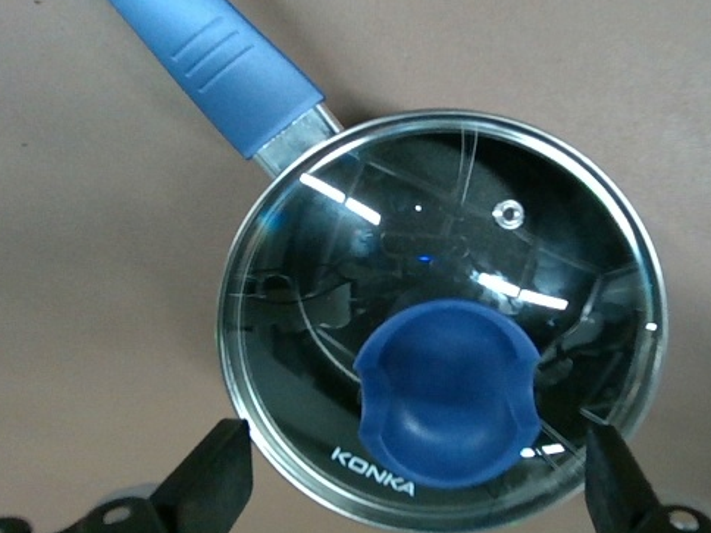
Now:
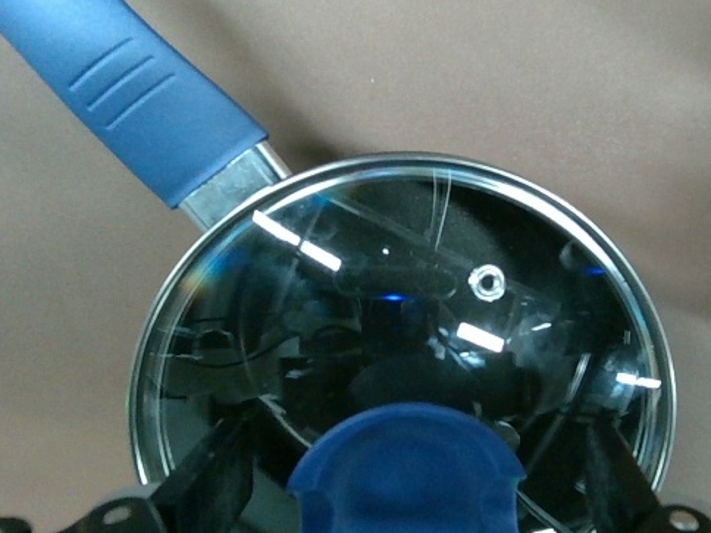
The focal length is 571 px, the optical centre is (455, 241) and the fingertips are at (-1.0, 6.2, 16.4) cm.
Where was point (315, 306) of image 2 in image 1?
[359, 256]
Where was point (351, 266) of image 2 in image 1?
[390, 220]
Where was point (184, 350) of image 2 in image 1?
[250, 291]
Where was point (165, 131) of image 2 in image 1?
[245, 93]
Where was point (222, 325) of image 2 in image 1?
[279, 272]
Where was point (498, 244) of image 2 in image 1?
[517, 187]
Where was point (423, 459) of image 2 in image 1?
[459, 347]
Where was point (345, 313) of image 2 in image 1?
[387, 264]
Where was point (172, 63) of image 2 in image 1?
[251, 37]
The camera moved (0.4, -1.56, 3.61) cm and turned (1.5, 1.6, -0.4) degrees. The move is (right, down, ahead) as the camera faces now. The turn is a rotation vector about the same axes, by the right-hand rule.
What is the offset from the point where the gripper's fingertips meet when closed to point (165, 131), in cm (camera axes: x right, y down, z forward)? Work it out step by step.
Match in image 1: (245, 93)
Lens distortion: small
Corrected for the turn = (245, 93) rotated by (-1.5, -1.6, 0.4) degrees = (229, 106)
Parallax in x = 229 - 165 = 64 px
Pixels from centre = 229 - 455 = -226 px
Depth = (focal length · move right - pixels from centre · move ahead) / parallax = (571 · 0.4 - (-226) · 3.61) / 64 = (228.4 - (-815.86)) / 64 = 1044.26 / 64 = 16.3 cm
Right of the camera = (x - centre x) · depth / focal length = (165 - 455) · 16.3 / 571 = -8.3 cm
Down from the camera = (y - centre y) · depth / focal length = (131 - 241) · 16.3 / 571 = -3.1 cm
Offset = (right, down, depth) - fingertips = (-8.3, -3.1, 16.3) - (-1.0, 6.2, 16.4) = (-7.3, -9.3, -0.1) cm
Between the fingers? no
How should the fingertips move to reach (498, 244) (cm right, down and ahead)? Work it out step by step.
Match in image 1: (517, 187)
Lens distortion: small
Corrected for the turn = (517, 187) rotated by (-1.5, -1.6, 0.4) degrees = (501, 203)
Parallax in y = 203 - 244 = -41 px
Pixels from centre = 203 - 241 = -38 px
Depth = (focal length · move down - pixels from centre · move ahead) / parallax = (571 · (-1.56) - (-38) · 3.61) / (-41) = (-890.76 - (-137.18)) / (-41) = -753.58 / (-41) = 18.4 cm
Right of the camera = (x - centre x) · depth / focal length = (498 - 455) · 18.4 / 571 = 1.4 cm
Down from the camera = (y - centre y) · depth / focal length = (244 - 241) · 18.4 / 571 = 0.1 cm
Offset = (right, down, depth) - fingertips = (1.4, 0.1, 18.4) - (-1.0, 6.2, 16.4) = (2.4, -6.1, 2.0) cm
Between the fingers? no
